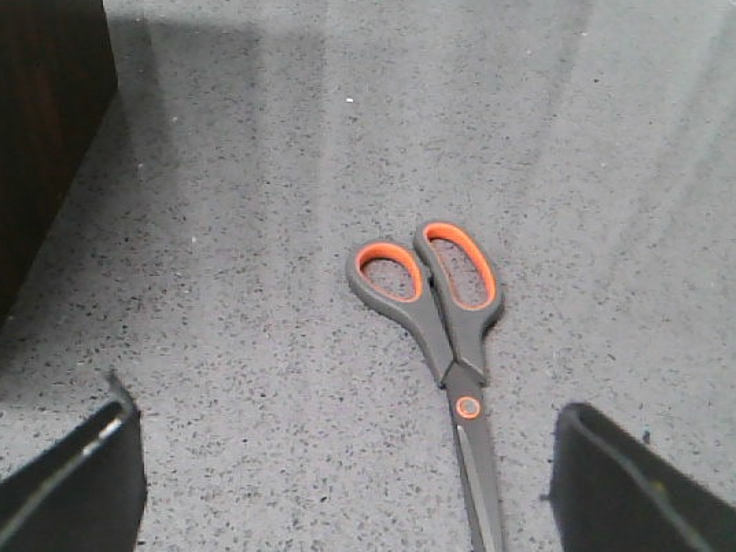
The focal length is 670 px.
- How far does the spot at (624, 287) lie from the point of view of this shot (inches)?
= 14.5
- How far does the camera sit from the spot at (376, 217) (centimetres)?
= 39.1
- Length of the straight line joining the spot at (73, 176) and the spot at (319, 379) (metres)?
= 0.195
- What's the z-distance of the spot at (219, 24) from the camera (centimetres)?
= 52.8
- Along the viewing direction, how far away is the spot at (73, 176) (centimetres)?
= 38.6
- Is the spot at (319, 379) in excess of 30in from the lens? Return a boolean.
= False
